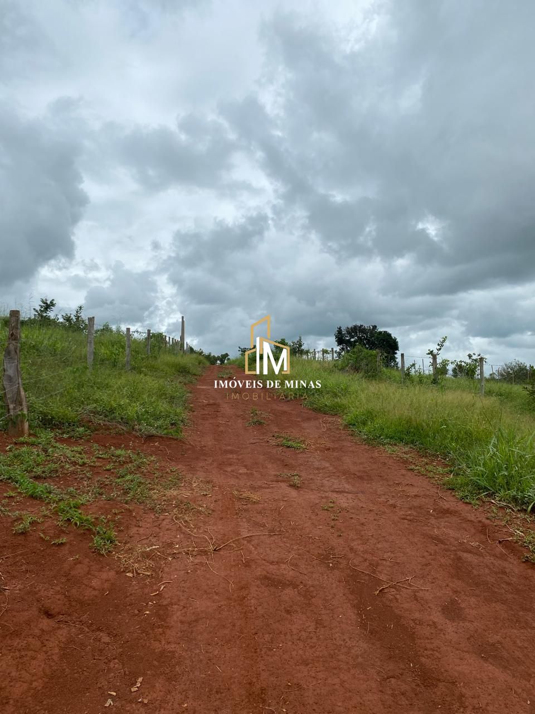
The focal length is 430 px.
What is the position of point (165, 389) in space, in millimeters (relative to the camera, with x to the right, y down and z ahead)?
(-2422, 772, 10273)

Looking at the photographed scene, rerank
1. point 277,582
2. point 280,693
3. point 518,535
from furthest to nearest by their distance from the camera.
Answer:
1. point 518,535
2. point 277,582
3. point 280,693

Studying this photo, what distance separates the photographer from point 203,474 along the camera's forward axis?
5391 millimetres

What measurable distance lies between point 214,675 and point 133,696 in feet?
1.36

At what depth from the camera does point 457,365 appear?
18.3m

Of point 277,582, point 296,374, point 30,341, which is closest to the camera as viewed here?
point 277,582

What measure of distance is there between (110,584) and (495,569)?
9.71ft

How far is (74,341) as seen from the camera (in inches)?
416

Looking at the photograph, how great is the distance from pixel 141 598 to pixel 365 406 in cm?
660

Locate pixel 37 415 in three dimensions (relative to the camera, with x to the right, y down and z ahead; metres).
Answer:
(-3.14, 0.80, 5.93)

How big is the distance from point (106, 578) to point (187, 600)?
2.10ft

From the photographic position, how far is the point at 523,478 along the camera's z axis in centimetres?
482

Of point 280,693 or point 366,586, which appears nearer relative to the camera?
point 280,693

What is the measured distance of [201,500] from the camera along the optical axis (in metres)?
4.53

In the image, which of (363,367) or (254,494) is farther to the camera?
(363,367)

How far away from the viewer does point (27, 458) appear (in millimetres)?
4688

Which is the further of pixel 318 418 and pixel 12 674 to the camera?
pixel 318 418

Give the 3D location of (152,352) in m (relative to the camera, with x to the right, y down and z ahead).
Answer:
(-4.30, -0.18, 16.22)

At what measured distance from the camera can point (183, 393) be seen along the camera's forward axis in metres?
11.1

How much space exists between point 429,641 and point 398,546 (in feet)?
3.74

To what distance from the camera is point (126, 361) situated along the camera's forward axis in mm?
11742

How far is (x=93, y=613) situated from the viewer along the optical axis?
2.74m

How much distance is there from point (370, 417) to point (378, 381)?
5.62 meters
